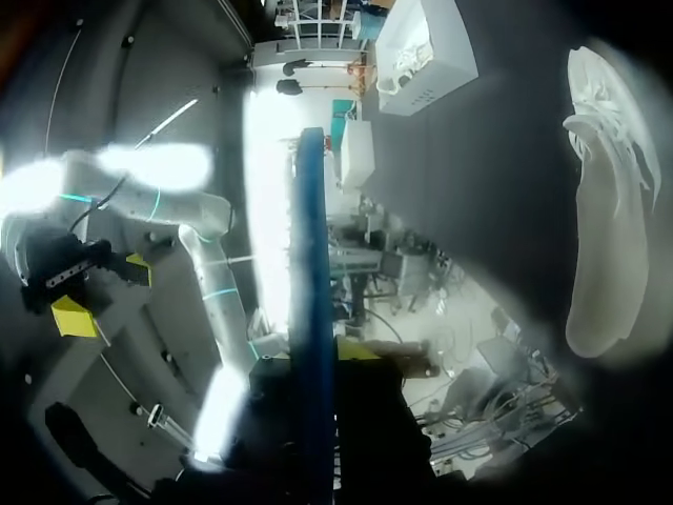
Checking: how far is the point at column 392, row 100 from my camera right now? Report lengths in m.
0.47

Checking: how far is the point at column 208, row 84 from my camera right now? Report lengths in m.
2.75

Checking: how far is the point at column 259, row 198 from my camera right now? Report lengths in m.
4.28

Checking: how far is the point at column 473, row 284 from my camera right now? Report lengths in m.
1.30

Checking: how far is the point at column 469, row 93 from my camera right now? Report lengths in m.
0.28

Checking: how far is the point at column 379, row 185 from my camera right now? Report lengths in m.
1.05

